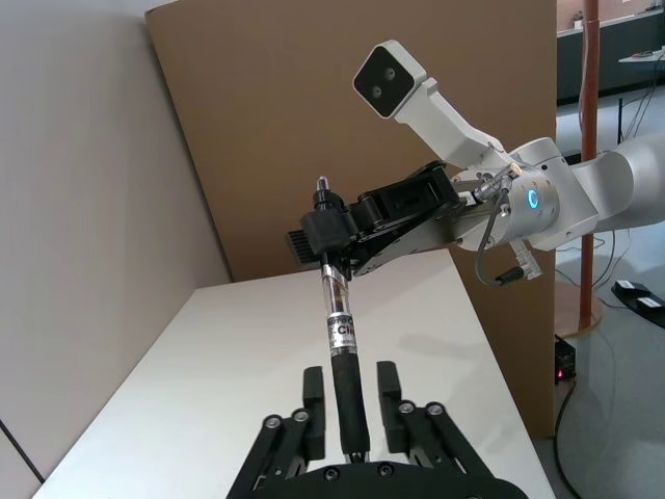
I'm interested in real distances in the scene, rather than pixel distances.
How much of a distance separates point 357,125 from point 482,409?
51.7cm

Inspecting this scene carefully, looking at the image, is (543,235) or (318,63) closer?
(543,235)

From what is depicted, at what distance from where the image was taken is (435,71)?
0.690 meters

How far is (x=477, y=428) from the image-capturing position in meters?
0.402

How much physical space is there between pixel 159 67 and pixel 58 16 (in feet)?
0.777

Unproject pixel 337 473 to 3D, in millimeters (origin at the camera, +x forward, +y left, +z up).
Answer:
(126, -1, -71)

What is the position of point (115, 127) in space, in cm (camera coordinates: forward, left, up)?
(63.9, 34.2, 18.2)

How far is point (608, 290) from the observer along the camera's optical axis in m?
1.551

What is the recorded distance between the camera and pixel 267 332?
0.648 m

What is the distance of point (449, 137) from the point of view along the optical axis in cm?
31.9

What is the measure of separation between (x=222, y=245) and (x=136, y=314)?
12.05 inches

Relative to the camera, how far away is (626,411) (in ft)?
3.429

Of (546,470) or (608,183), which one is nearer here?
(608,183)

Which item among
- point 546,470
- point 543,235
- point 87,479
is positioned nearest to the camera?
point 543,235

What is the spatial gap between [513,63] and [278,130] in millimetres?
422

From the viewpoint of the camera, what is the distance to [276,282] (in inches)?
31.90

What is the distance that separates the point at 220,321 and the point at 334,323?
1.828 feet

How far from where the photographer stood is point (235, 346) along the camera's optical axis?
2.037ft

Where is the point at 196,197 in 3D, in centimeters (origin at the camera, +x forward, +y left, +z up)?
(86.7, 29.0, 9.8)

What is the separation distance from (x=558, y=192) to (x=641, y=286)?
1.438 metres

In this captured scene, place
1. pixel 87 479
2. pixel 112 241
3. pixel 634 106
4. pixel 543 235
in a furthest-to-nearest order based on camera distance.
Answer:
pixel 634 106
pixel 112 241
pixel 87 479
pixel 543 235

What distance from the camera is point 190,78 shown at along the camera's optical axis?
758mm

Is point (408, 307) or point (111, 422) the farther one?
point (408, 307)
